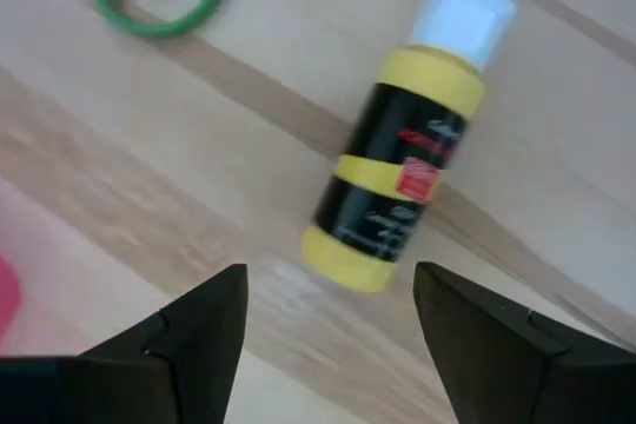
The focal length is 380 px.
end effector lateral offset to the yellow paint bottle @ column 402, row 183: 0.8 inches to the right.
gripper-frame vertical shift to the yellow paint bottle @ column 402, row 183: 1.0 inches up.
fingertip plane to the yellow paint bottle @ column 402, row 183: 0.7 inches.
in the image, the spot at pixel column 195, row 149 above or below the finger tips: Above.
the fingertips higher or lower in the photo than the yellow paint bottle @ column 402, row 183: Lower.
